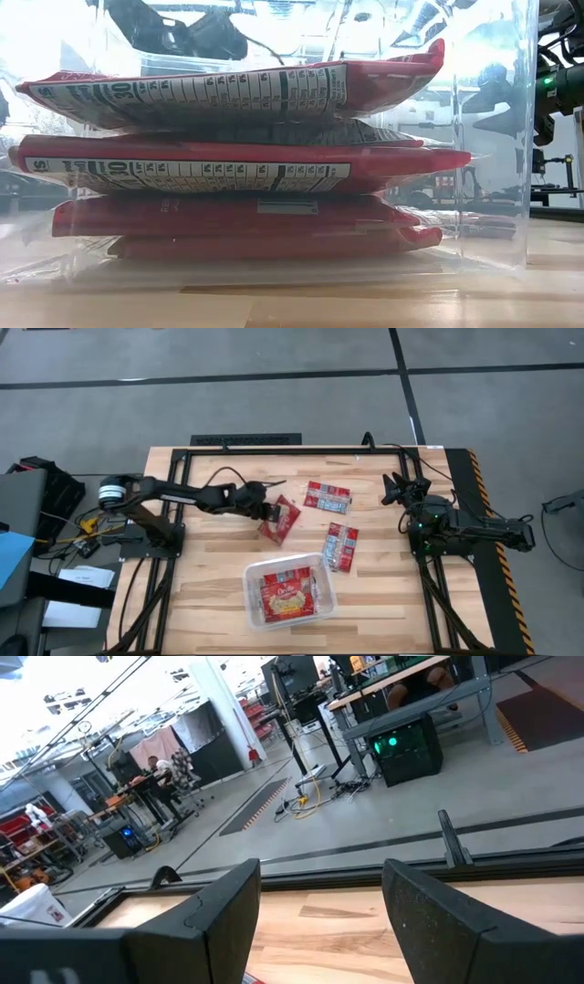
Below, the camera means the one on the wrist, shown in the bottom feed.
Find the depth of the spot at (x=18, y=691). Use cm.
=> 395 cm
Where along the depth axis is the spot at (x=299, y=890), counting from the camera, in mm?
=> 446 mm
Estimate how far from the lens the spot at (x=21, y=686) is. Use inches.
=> 156 in
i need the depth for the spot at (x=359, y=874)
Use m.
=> 0.39 m
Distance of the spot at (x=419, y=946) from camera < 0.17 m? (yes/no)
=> yes
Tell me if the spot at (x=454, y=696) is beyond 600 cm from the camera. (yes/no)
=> no
